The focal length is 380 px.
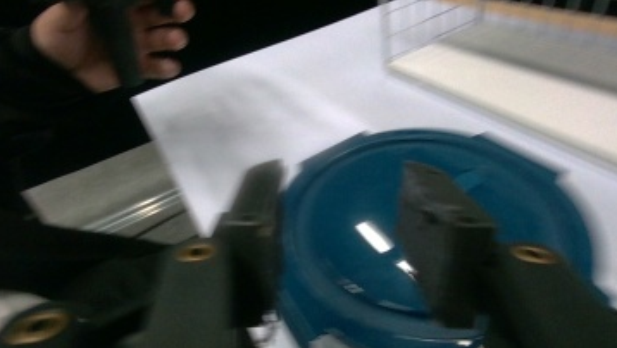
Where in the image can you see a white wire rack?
[543, 45]

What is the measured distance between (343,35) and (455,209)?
1.783 feet

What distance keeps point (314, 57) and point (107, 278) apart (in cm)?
37.5

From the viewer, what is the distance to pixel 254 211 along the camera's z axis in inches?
3.21

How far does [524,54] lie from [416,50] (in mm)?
118

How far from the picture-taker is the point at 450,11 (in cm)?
55.6

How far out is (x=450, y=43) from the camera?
456 mm

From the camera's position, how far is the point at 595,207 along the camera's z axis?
0.253m

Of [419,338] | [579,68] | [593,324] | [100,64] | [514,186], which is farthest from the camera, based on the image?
[579,68]

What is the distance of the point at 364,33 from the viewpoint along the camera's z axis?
56.7 centimetres

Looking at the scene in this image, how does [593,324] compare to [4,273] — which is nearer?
[593,324]

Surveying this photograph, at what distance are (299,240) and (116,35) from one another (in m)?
0.203

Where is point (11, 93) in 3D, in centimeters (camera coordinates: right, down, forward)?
(-26.8, -7.2, 33.0)

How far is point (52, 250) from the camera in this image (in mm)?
313

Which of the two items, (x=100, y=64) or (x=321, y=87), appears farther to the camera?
(x=321, y=87)

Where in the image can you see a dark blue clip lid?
(500, 219)

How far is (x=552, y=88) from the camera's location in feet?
1.134

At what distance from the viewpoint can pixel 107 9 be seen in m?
0.246

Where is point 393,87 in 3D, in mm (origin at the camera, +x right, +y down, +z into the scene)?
(97, -99, 427)
